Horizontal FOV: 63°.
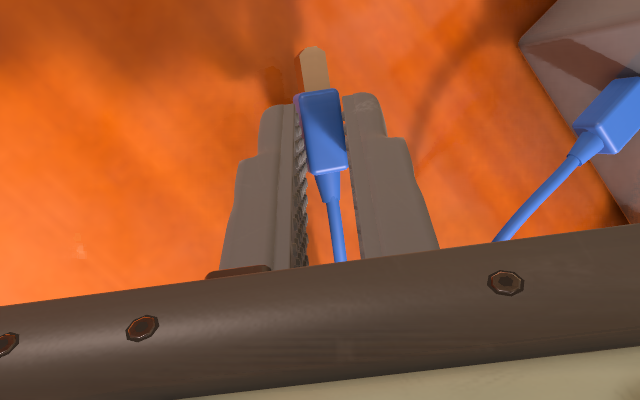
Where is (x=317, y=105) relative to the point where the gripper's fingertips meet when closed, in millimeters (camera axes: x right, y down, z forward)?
(-2, -7, -1)

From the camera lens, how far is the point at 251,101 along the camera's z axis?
18.9cm

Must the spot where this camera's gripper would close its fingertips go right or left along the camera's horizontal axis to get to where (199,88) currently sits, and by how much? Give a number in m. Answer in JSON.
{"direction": "left", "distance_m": 0.043}

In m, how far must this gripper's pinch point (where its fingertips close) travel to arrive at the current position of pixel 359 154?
0.037

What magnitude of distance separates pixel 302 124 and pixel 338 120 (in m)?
0.011

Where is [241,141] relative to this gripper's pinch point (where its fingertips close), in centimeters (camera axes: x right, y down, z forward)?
(-2.9, 0.1, 2.7)

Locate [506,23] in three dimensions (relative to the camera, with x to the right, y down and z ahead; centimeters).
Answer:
(7.8, -7.4, 22.0)

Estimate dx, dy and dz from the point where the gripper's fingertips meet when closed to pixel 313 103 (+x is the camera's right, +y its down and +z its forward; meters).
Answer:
(-0.003, -0.007, -0.002)

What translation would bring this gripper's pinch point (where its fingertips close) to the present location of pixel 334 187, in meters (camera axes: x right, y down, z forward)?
(0.004, 0.018, 0.008)

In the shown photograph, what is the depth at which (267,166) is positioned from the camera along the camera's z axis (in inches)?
5.03

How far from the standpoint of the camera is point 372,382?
62 mm

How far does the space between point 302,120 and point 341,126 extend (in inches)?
0.48

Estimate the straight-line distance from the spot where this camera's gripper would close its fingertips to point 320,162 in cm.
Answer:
1.1

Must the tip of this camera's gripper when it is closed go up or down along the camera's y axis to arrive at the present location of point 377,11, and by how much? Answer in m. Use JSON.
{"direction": "up", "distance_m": 0.049}

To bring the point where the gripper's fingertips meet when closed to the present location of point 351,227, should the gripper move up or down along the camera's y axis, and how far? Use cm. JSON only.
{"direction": "down", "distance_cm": 3.3}

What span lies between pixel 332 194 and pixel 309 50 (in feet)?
0.149

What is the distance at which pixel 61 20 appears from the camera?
6.51 inches

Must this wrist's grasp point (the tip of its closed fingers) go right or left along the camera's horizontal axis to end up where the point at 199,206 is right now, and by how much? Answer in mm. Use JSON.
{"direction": "left", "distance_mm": 44}

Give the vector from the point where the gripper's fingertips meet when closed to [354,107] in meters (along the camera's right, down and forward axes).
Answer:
(0.009, -0.004, -0.014)

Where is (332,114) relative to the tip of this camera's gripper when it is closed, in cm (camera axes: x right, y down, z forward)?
(0.3, -0.4, 0.0)
